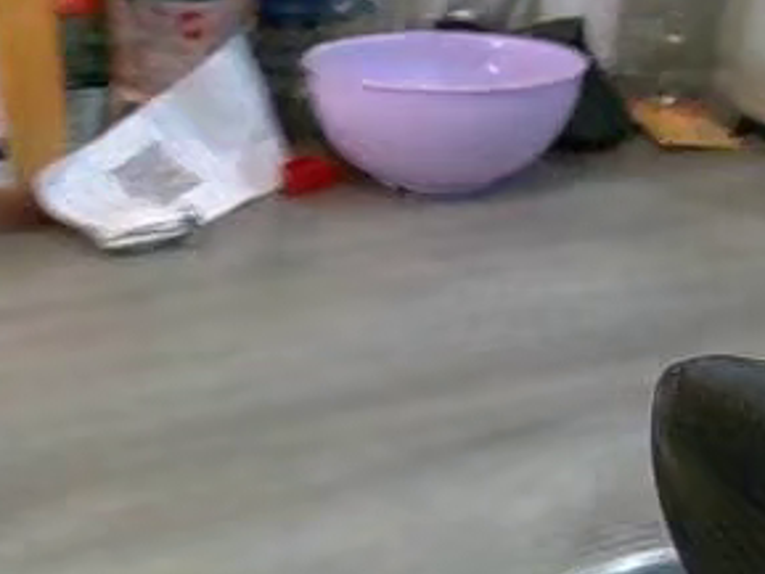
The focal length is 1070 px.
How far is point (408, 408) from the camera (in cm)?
34.1
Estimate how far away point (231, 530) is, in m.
0.286
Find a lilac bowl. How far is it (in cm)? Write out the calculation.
Location: (443, 112)
Opposite edges: (318, 113), (570, 113)
Apparent size = 570 - 318 = 252 px
Real size ≈ 11.9 cm
Depth = focal length × real size / apparent size = 1070 × 11.9 / 252 = 50.5 cm
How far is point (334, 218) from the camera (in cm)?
50.1
